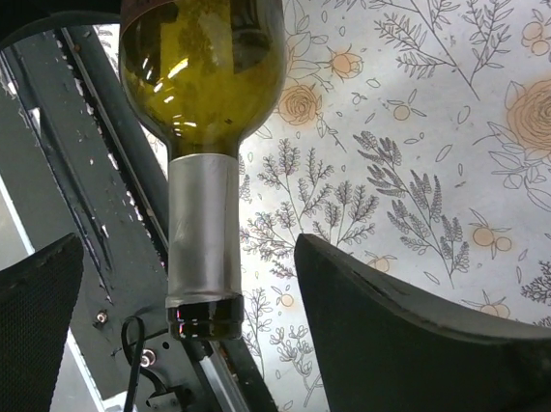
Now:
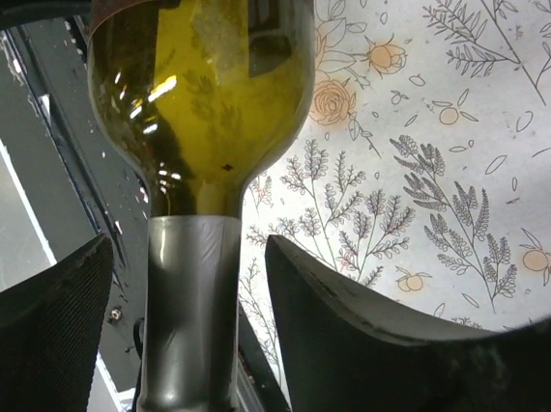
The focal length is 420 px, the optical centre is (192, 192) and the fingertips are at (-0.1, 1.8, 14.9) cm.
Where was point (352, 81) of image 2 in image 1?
[318, 85]
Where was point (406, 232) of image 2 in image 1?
[372, 218]
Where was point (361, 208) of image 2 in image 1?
[330, 199]
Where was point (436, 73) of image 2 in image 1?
[388, 76]
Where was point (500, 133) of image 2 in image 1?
[445, 126]
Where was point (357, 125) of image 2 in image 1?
[324, 124]
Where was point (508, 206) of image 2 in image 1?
[457, 190]
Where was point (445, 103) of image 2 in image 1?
[397, 102]
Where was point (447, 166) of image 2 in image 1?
[403, 156]
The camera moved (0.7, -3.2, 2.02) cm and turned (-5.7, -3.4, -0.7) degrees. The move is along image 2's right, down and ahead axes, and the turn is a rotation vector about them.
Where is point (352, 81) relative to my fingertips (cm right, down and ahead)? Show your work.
In image 1: (318, 85)
Lens distortion: small
Corrected for the turn = (318, 85) rotated by (5.7, 3.4, 0.7) degrees = (352, 38)
Shift in y = 38 - 81 = -43 px
Pixels from centre = 38 - 192 = -154 px
Depth = (focal length · move down - pixels from centre · move ahead) / shift = (420 · (-3.2) - (-154) · 2.02) / (-43) = (-1344 - (-311.08)) / (-43) = -1032.92 / (-43) = 24.0 cm
Right of the camera = (x - centre x) · depth / focal length = (352 - 192) · 24.0 / 420 = 9.1 cm
Down from the camera = (y - centre y) · depth / focal length = (81 - 192) · 24.0 / 420 = -6.3 cm
From the fingertips = (right, down, depth) - fingertips = (9.1, -6.3, 24.0) - (-0.1, 1.8, 14.9) = (9.2, -8.1, 9.1) cm
Between the fingers? no
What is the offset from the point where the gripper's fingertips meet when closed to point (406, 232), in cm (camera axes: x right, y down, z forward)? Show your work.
In image 1: (372, 218)
Lens distortion: small
Corrected for the turn = (372, 218) rotated by (5.7, 3.4, 0.7) degrees = (402, 179)
Shift in y = 179 - 232 = -53 px
Pixels from centre = 179 - 192 = -13 px
Depth = (focal length · move down - pixels from centre · move ahead) / shift = (420 · (-3.2) - (-13) · 2.02) / (-53) = (-1344 - (-26.26)) / (-53) = -1317.74 / (-53) = 24.9 cm
Right of the camera = (x - centre x) · depth / focal length = (406 - 192) · 24.9 / 420 = 12.7 cm
Down from the camera = (y - centre y) · depth / focal length = (232 - 192) · 24.9 / 420 = 2.4 cm
From the fingertips = (right, down, depth) - fingertips = (12.7, 2.4, 24.9) - (-0.1, 1.8, 14.9) = (12.8, 0.6, 10.0) cm
Between the fingers? no
